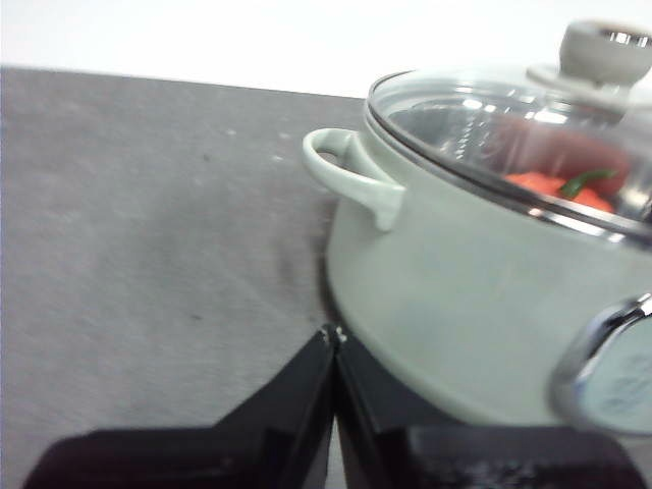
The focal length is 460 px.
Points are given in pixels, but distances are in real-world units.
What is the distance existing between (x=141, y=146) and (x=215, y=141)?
0.264 ft

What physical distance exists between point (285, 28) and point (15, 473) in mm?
661

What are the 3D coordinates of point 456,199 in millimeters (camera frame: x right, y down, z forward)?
(52, -19, 194)

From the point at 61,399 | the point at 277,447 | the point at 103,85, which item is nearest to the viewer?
the point at 277,447

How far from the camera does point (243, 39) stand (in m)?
0.694

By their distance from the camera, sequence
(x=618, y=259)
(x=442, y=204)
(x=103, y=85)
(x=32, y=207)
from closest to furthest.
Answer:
(x=618, y=259) → (x=442, y=204) → (x=32, y=207) → (x=103, y=85)

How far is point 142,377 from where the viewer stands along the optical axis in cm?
25.0

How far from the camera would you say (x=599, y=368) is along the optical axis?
0.622ft

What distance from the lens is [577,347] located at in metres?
0.187

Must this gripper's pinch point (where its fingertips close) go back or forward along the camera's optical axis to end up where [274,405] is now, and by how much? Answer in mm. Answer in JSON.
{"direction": "back", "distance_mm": 47}

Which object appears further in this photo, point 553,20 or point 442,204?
point 553,20

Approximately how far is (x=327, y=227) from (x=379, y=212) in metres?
0.191

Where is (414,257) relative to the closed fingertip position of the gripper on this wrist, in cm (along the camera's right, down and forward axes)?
(3.8, -2.1, 8.5)

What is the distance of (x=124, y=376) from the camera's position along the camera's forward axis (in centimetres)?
24.9

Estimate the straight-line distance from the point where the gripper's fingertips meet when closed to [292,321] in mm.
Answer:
175

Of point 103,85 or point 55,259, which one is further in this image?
point 103,85

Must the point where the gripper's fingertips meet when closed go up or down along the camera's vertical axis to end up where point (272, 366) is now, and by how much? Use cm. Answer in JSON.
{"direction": "down", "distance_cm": 4.4}

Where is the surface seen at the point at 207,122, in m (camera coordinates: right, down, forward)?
(-0.157, -0.152, 0.575)

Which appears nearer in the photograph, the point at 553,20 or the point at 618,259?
the point at 618,259

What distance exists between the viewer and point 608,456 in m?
0.053

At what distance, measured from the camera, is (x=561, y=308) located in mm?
183

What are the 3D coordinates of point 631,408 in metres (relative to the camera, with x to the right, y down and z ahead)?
(0.131, 0.072, 0.204)

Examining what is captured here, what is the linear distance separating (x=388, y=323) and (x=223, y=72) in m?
0.600

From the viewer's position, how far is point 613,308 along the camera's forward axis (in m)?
0.179

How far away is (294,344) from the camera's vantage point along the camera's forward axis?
0.287m

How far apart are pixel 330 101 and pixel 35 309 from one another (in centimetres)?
55.3

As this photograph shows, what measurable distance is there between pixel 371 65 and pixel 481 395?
0.662 m
